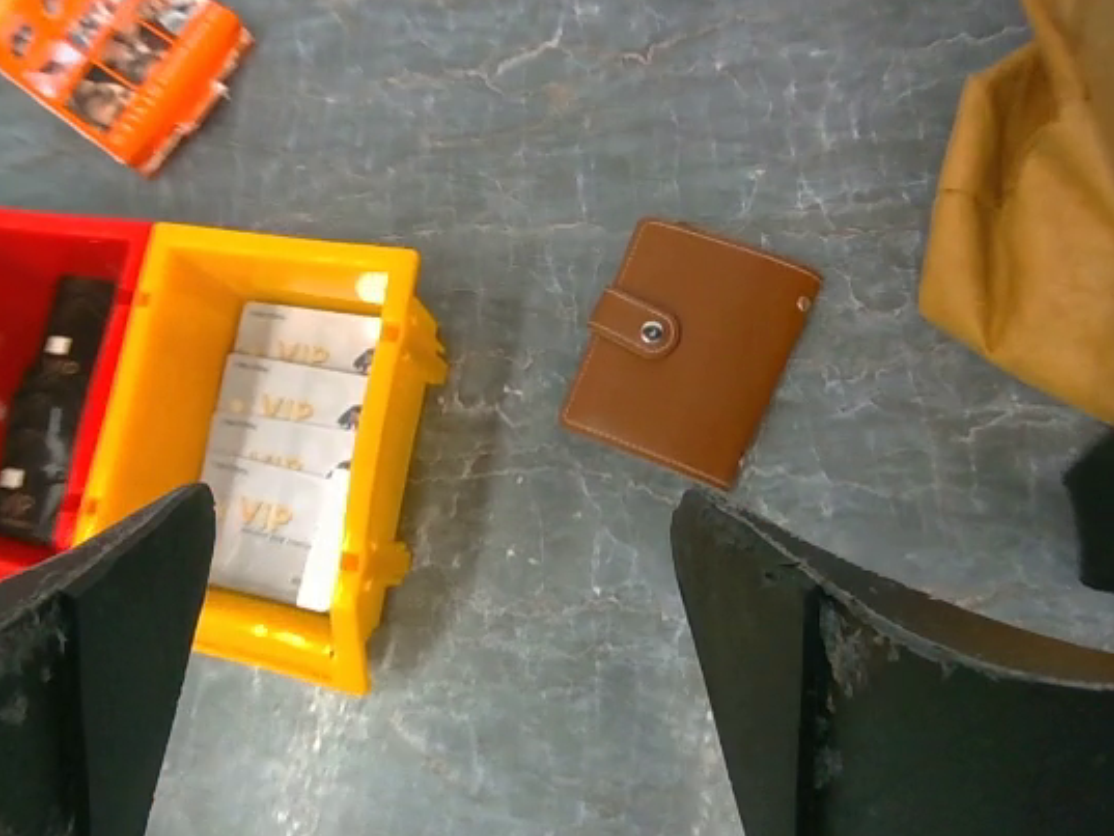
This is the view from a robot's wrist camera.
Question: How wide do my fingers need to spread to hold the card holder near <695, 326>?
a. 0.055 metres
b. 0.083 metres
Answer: b

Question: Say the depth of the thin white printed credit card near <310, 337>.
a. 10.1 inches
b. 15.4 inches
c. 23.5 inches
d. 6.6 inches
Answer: b

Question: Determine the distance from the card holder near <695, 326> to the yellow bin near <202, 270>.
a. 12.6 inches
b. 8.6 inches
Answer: b

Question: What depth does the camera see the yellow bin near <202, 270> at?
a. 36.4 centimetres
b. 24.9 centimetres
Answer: a

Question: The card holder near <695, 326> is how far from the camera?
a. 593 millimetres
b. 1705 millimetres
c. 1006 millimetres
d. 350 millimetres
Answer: d

